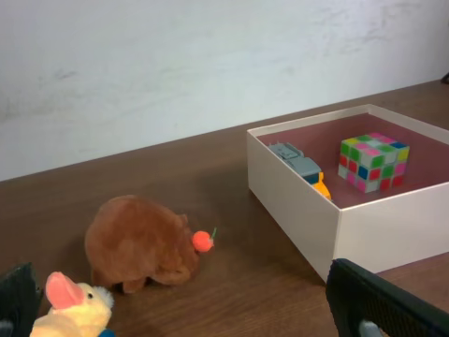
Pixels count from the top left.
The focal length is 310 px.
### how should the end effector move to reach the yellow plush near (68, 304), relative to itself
left: 9.5 cm; down: 13.4 cm; forward: 10.0 cm

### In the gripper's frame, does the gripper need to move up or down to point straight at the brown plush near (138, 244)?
down

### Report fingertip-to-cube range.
36.8 cm

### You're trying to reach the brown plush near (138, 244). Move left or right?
left

